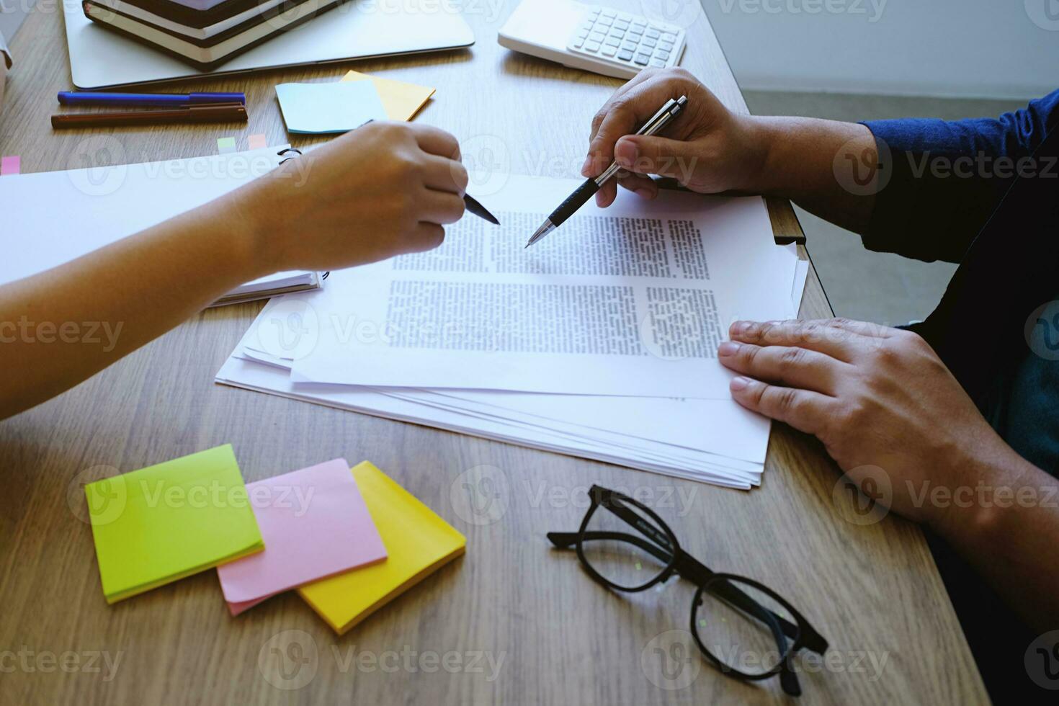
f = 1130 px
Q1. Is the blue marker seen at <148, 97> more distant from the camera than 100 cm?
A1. No.

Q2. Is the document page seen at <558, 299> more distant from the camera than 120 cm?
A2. No.

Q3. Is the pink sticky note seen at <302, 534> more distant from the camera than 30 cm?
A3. Yes.

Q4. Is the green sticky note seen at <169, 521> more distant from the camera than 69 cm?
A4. No.

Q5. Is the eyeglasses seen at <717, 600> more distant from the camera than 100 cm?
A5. No.

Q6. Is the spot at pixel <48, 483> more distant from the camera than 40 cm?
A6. Yes.

